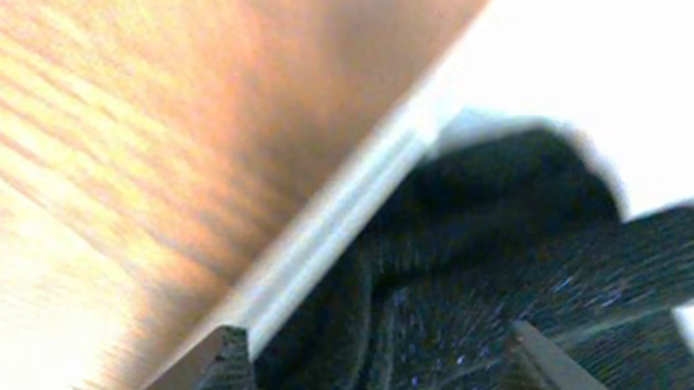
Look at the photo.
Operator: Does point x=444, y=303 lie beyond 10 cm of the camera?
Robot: Yes
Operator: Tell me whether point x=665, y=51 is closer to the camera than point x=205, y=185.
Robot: No
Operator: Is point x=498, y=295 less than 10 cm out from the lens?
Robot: No
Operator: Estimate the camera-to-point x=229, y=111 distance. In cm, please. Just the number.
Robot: 25.7
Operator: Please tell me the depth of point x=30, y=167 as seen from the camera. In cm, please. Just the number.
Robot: 22.9
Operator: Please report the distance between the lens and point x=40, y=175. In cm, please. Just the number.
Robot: 23.0
